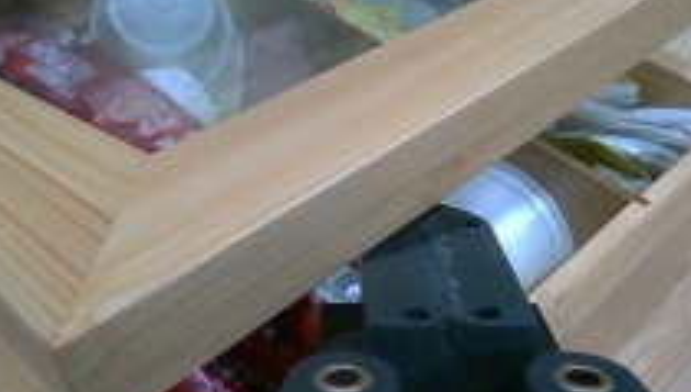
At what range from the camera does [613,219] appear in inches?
7.65

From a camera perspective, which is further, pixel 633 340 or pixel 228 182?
pixel 633 340

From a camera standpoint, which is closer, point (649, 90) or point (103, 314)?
point (103, 314)

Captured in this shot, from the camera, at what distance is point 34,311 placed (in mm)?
68

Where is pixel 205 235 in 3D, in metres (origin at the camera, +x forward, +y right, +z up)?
(0.075, -0.015, -0.004)

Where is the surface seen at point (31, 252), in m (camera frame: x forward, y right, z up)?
(0.077, -0.034, -0.006)

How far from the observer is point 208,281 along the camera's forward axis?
7.4 cm

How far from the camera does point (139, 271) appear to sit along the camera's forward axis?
0.072 meters

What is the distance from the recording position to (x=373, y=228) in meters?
0.090

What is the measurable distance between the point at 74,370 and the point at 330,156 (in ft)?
0.124

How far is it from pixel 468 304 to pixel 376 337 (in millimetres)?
12

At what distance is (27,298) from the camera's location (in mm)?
70

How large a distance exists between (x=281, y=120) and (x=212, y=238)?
0.026 metres

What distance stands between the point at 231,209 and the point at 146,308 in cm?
1.5

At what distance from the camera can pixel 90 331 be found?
65mm

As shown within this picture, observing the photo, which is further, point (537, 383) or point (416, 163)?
point (416, 163)

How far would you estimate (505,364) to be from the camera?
7.8 cm

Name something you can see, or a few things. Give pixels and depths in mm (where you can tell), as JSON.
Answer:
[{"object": "white creamer cup", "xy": [514, 215], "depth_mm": 203}, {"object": "glass-paned lid", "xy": [343, 143]}]
